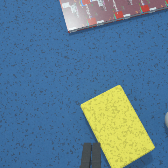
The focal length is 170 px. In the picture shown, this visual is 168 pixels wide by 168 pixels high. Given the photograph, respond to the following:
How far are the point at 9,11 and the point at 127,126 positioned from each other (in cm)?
29.3

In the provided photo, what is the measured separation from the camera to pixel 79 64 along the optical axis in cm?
30.0

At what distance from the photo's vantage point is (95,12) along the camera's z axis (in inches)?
12.15

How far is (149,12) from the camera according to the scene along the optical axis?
0.313 metres

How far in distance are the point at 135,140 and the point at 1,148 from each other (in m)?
0.208

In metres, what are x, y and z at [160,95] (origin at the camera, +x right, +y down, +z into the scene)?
(0.132, 0.020, 0.282)

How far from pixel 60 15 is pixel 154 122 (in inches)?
10.07

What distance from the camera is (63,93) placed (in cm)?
29.1

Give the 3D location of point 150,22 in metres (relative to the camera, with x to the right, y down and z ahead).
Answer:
(0.126, -0.117, 0.310)

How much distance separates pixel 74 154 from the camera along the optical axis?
271mm

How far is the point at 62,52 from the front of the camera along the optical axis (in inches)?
12.03

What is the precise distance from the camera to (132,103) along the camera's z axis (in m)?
0.282

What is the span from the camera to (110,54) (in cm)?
30.1

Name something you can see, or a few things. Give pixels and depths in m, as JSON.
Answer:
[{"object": "sponge", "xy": [117, 127], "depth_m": 0.240}]
